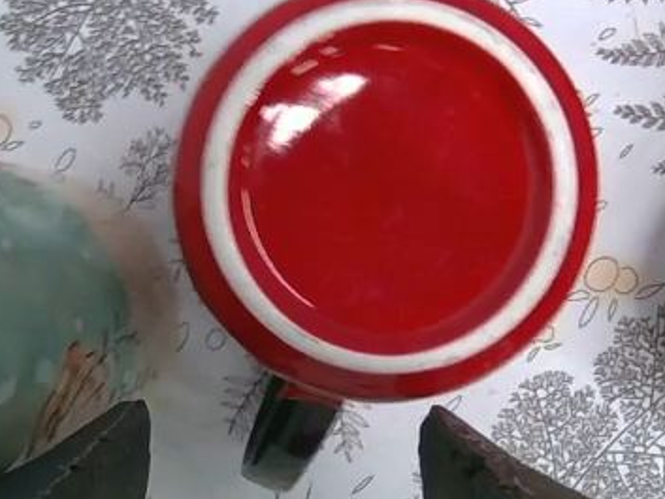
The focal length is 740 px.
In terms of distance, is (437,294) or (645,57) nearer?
(437,294)

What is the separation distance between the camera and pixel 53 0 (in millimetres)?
220

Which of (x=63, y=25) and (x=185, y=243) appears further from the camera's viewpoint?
(x=63, y=25)

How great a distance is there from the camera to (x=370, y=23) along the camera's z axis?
0.14 metres

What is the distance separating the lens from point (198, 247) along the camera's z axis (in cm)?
13.9

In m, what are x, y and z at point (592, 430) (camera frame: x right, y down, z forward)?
(0.080, 0.056, 0.226)

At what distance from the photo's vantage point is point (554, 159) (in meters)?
0.14

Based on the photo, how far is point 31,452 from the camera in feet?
0.39

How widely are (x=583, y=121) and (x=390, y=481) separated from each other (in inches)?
5.04

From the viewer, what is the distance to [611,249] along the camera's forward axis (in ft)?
0.75

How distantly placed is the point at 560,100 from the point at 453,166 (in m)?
0.02

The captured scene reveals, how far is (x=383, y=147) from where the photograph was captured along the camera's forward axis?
0.14m

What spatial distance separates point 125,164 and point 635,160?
15.3 centimetres

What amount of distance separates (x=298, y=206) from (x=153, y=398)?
0.357 feet

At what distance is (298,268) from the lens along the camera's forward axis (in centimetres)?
13.8

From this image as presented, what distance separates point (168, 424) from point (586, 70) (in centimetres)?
16.5

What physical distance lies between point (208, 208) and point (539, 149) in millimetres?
62

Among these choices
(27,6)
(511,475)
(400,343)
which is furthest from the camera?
(27,6)

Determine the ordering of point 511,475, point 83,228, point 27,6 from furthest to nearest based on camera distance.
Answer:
point 27,6, point 83,228, point 511,475

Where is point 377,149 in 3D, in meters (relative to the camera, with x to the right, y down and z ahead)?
(0.008, -0.018, 0.139)

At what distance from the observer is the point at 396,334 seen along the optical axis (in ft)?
0.46

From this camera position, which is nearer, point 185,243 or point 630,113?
point 185,243

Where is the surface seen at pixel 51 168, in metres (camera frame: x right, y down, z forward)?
(-0.084, -0.024, 0.220)
